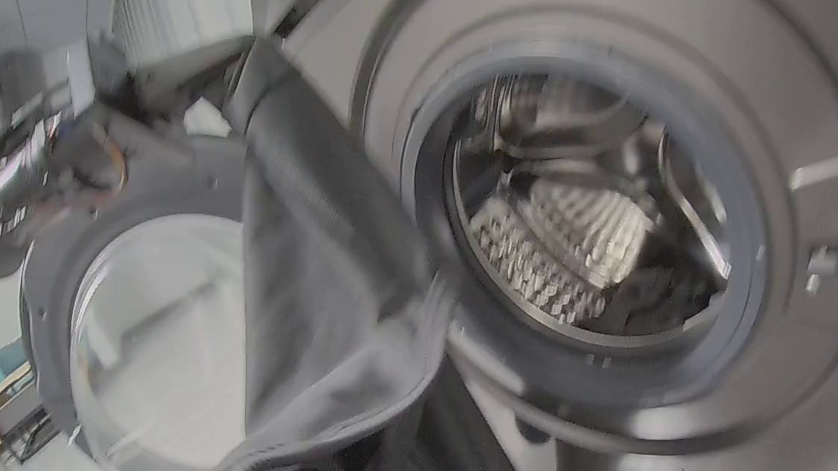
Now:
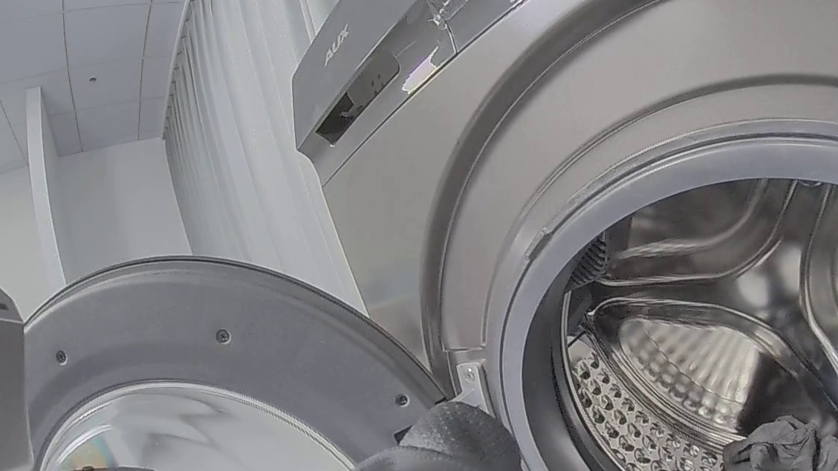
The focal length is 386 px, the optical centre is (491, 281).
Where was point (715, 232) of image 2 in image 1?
[598, 112]
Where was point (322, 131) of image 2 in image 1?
[278, 32]
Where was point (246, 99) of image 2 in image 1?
out of view
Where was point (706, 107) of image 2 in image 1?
[501, 24]
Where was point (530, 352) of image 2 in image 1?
[419, 186]
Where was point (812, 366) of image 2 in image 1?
[676, 230]
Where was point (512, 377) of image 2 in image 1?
[409, 204]
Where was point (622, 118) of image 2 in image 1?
[458, 31]
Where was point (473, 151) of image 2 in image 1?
[377, 50]
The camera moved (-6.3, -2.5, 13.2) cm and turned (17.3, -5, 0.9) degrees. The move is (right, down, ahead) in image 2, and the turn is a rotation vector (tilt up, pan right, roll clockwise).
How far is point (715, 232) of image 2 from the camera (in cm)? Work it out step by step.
Match in image 1: (598, 112)
Lens distortion: too large to triangulate
Depth by eye ≈ 40.4 cm
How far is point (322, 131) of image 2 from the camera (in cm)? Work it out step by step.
Match in image 1: (278, 32)
Lens distortion: too large to triangulate
Depth by eye ≈ 30.5 cm
